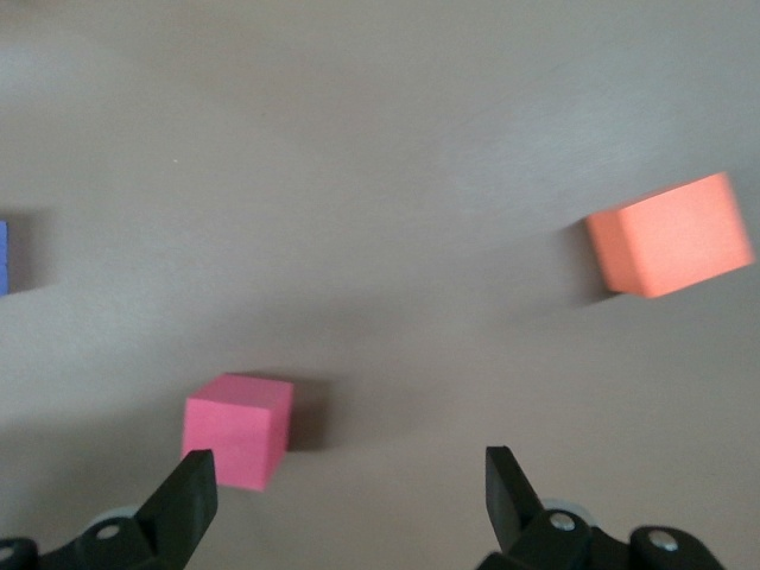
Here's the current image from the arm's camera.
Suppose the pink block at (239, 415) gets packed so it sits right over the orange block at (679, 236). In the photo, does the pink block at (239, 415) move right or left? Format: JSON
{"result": "right"}
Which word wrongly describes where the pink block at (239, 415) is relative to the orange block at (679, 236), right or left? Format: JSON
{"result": "right"}
